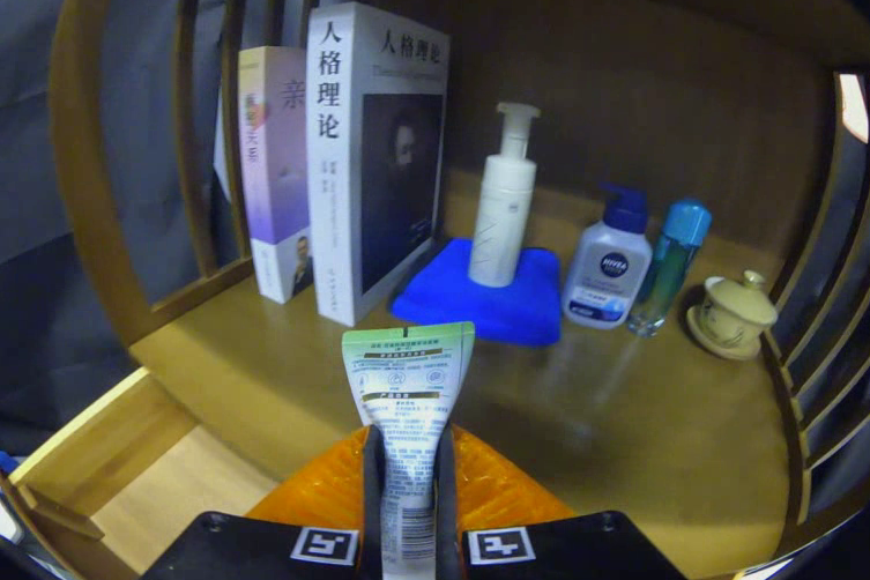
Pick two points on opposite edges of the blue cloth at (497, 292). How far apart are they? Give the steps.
Real size: about 12.6 cm
Endpoints: (410, 281), (558, 300)
Apparent size = sqrt((558 - 410)^2 + (300 - 281)^2) = 149 px
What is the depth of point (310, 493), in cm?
8.8
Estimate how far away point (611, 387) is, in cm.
23.9
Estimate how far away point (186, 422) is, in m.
0.28
